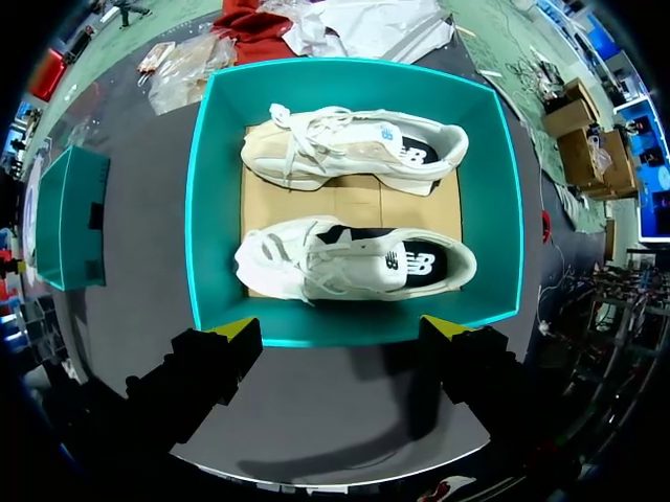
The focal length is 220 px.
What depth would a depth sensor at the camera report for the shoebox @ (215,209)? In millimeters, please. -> 226 mm, roughly.
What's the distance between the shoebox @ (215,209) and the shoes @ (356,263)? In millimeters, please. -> Around 171 mm.
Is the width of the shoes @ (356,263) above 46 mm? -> Yes
